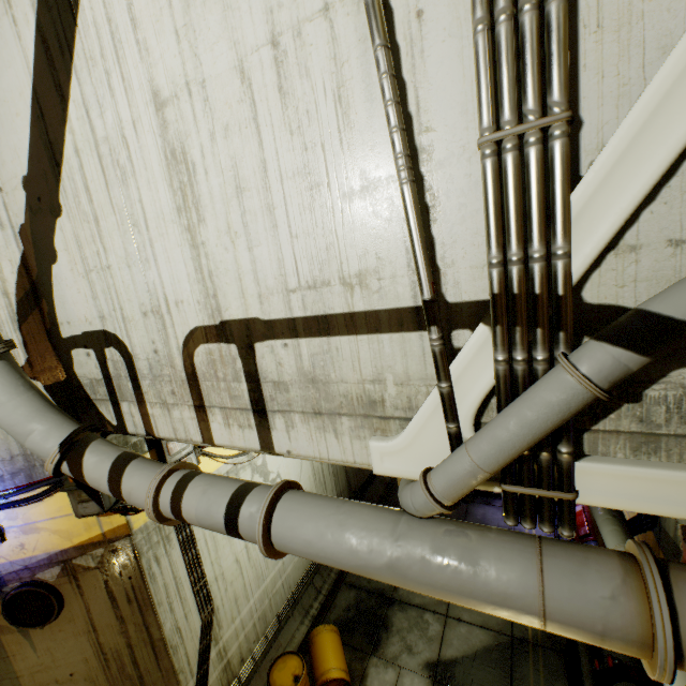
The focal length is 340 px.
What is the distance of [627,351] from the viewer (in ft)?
5.39

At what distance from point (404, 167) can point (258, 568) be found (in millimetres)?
8958

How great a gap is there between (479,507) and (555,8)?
13.6 m

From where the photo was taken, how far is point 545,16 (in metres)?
1.68

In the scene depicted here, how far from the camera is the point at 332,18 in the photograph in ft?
7.22

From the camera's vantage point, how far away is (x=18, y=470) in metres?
5.05

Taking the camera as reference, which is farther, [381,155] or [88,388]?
[88,388]

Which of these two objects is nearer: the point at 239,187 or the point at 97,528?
the point at 239,187

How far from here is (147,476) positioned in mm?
3738

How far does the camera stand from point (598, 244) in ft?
5.96

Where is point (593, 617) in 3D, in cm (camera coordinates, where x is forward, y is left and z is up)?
(185, -135, -148)

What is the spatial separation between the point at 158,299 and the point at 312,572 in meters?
9.57

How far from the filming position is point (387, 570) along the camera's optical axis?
7.84ft

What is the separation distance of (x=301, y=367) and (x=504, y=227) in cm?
187

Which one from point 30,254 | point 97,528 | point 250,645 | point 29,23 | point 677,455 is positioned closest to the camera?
point 677,455

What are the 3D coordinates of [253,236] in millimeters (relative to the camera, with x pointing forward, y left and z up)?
(2891, 754, 899)

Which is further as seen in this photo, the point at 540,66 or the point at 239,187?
the point at 239,187

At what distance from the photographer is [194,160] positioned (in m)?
2.96

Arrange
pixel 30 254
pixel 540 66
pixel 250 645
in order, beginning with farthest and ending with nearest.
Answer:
pixel 250 645, pixel 30 254, pixel 540 66

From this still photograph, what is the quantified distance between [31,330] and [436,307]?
5515 millimetres

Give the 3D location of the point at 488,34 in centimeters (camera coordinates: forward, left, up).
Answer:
(177, -75, 159)

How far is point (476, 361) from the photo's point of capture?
2246mm

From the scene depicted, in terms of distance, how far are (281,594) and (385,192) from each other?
989cm
